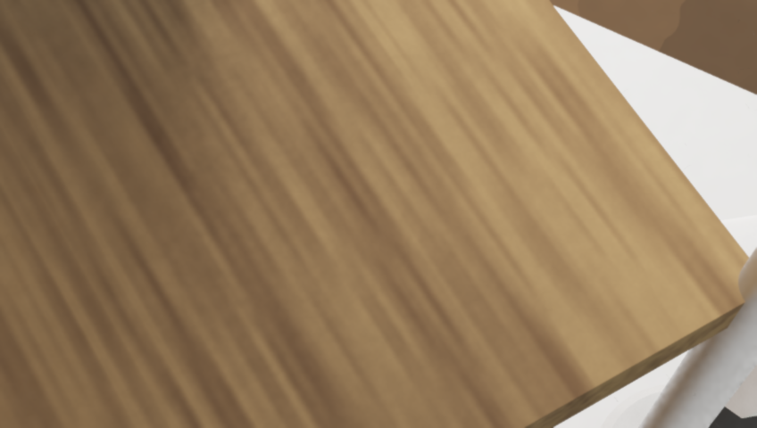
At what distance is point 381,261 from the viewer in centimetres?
35.1

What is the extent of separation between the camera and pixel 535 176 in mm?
366

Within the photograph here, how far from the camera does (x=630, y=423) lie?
24.27 inches

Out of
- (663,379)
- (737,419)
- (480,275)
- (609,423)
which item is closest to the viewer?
(480,275)

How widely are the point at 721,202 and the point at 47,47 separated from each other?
41.9 centimetres

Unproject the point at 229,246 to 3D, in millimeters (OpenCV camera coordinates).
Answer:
(-35, 8, 350)

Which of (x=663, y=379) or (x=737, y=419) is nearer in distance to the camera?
(x=737, y=419)

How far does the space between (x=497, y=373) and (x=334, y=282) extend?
0.141 feet

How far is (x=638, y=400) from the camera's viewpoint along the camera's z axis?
621 mm

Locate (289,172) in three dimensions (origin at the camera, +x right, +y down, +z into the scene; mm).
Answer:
(-21, -10, 361)

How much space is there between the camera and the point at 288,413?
1.089ft

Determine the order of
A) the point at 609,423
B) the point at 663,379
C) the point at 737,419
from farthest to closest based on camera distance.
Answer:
the point at 663,379
the point at 609,423
the point at 737,419

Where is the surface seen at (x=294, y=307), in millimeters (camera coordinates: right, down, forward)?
(-19, 21, 344)

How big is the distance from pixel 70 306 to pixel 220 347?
0.116ft

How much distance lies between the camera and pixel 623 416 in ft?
2.026

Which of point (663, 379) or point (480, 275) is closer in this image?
point (480, 275)

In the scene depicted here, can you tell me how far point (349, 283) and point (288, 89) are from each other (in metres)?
0.055

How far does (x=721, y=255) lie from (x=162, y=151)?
136 millimetres

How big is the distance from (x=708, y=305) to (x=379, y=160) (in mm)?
85

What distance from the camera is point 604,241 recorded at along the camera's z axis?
0.359 meters

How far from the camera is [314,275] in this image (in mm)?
348

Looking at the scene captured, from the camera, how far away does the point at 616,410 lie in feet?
2.039
